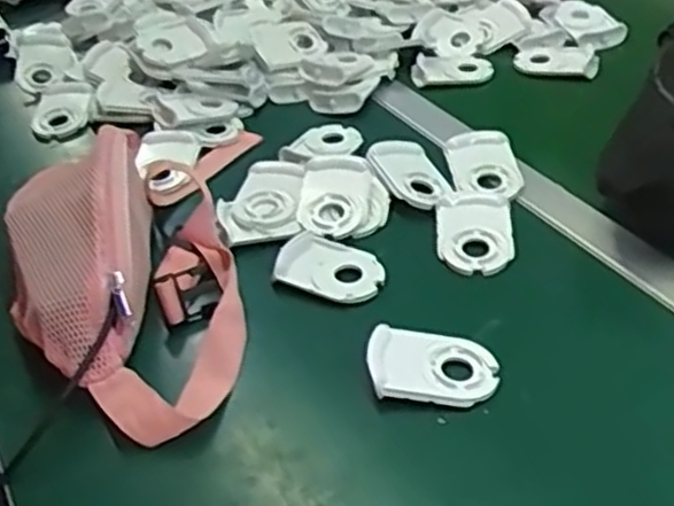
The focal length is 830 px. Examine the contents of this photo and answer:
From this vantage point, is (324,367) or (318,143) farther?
(318,143)

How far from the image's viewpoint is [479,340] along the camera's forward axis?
0.578 metres

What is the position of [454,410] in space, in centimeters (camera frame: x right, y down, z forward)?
(7.4, 10.0, 53.0)

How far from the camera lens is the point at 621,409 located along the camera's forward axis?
526mm

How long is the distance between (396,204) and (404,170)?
0.042 meters

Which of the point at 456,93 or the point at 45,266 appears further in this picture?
the point at 456,93

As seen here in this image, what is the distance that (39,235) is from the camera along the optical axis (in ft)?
1.931

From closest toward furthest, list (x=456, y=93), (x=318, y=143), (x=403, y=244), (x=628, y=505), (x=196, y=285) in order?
(x=628, y=505) → (x=196, y=285) → (x=403, y=244) → (x=318, y=143) → (x=456, y=93)

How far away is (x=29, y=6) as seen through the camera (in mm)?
1113

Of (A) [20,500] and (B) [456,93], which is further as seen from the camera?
(B) [456,93]

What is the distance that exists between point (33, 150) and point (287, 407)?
1.419ft

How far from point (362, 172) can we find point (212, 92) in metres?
0.226

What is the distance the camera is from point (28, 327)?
0.562 m

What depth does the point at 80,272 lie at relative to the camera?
55.8 centimetres

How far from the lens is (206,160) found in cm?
77.9

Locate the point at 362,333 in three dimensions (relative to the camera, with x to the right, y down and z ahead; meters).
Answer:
(0.017, 0.055, 0.570)

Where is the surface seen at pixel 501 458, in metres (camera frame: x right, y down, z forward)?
(0.098, 0.123, 0.499)

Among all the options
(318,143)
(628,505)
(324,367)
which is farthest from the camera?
(318,143)

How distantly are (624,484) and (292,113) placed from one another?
51.5 centimetres

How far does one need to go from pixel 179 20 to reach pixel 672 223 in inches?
22.29

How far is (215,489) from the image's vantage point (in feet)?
1.597

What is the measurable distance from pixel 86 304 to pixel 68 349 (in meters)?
0.032

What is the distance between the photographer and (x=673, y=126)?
2.030ft
